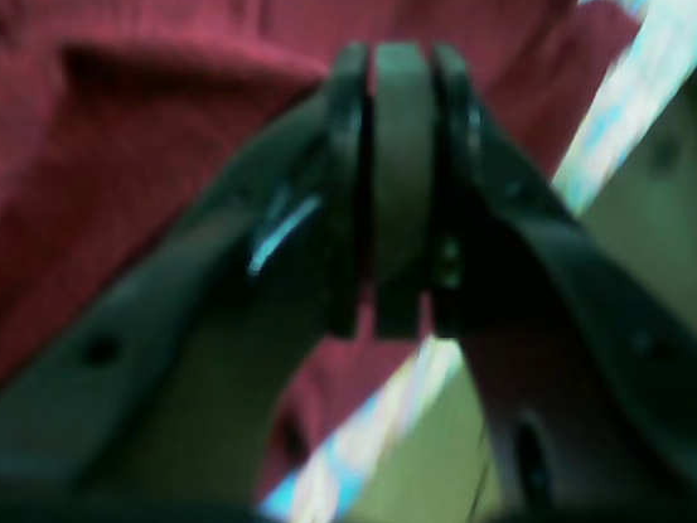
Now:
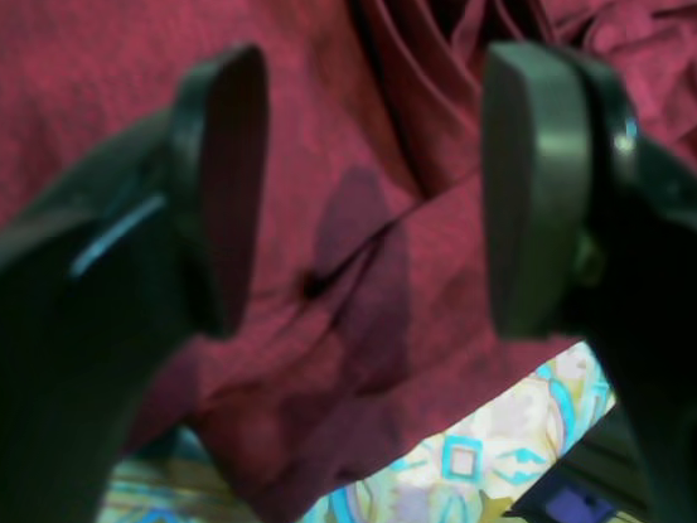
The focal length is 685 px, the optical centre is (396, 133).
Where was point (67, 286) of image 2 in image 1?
on the gripper
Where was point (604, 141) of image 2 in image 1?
on the gripper
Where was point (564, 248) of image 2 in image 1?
on the gripper
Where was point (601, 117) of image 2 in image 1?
on the gripper
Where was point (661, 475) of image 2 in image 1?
on the gripper
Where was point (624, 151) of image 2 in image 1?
on the gripper
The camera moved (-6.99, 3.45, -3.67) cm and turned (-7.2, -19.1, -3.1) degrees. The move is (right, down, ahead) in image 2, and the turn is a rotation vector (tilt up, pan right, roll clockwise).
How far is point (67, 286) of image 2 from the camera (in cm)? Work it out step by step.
Same point in image 1: it moves with the camera, so can't triangulate
Depth by eye ≈ 7.0 cm
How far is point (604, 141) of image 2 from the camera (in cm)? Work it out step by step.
Same point in image 1: it moves with the camera, so can't triangulate
Depth by eye ≈ 8.6 cm
